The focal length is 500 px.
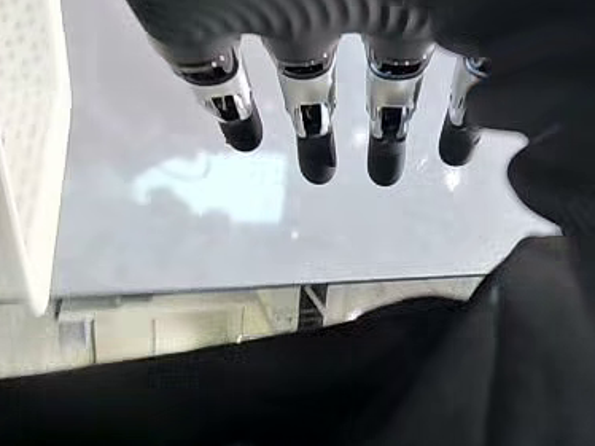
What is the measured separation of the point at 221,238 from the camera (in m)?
0.756

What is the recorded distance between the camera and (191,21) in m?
0.096

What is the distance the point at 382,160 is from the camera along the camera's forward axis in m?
0.193

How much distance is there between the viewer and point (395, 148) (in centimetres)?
18.6

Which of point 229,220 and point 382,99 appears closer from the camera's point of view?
point 382,99

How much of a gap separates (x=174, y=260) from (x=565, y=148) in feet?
2.368

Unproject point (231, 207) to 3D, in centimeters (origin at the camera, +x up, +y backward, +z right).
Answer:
(2.1, -73.5, -9.3)

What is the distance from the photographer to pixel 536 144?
0.070m

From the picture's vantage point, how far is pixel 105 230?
2.277 ft

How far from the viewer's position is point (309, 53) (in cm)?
11.2

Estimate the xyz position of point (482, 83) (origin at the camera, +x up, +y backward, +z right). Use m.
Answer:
(0.021, -0.071, 0.027)

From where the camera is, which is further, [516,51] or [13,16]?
[13,16]

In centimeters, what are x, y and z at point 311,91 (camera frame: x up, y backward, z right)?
(4.0, -15.5, 0.5)

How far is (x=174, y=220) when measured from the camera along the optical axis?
2.357 ft

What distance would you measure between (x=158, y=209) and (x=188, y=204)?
0.039 m

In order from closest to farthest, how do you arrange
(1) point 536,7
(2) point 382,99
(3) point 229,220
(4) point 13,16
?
(1) point 536,7 < (2) point 382,99 < (4) point 13,16 < (3) point 229,220

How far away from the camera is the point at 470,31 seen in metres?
0.064

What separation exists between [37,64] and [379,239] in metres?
0.569

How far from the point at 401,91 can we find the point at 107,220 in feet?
1.982

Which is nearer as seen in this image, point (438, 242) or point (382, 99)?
point (382, 99)

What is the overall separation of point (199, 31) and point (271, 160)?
2.035ft

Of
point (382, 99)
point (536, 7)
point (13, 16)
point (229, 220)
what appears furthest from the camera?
point (229, 220)

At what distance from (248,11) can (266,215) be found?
0.669 meters
